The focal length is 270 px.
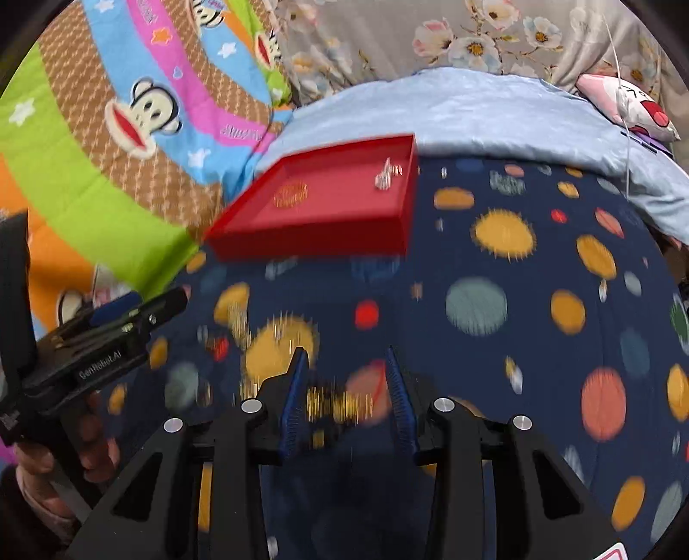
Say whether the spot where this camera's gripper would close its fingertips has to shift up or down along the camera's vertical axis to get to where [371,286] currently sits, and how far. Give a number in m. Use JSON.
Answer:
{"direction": "up", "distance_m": 0.040}

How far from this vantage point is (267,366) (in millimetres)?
203

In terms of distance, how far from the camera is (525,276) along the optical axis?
0.190 metres

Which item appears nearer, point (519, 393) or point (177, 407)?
point (519, 393)

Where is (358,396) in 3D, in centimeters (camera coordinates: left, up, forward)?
(-0.8, -7.1, 16.8)

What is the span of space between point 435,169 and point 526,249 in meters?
0.201

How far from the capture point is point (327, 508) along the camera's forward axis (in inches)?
4.74

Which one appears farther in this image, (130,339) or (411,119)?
(411,119)

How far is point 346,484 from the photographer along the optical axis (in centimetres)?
12.9

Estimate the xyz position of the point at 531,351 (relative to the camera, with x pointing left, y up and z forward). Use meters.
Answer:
(-0.128, -0.043, 0.149)

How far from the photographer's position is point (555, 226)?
217mm

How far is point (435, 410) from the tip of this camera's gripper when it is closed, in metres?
0.063

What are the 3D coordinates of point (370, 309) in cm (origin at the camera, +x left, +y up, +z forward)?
(-1.9, -1.6, 21.4)

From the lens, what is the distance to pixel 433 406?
74mm

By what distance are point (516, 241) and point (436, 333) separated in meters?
0.130

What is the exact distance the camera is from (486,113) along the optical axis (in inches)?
16.92

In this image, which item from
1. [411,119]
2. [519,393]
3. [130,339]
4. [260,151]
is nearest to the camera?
[130,339]

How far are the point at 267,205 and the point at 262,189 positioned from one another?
28mm

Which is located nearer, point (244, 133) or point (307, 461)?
point (307, 461)

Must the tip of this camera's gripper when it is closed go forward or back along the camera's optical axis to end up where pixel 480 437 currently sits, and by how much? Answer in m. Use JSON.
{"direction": "back", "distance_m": 0.070}

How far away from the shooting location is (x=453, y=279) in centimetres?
21.0

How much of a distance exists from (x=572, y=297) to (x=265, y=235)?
29.5 cm

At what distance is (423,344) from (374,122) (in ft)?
1.651

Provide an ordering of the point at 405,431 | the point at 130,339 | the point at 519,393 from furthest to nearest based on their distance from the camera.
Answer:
the point at 519,393
the point at 130,339
the point at 405,431

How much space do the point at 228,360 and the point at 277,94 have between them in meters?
0.979

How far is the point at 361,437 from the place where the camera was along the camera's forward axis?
5.84 inches

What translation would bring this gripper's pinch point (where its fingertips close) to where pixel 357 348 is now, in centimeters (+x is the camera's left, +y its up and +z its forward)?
(-0.7, -0.6, 6.5)
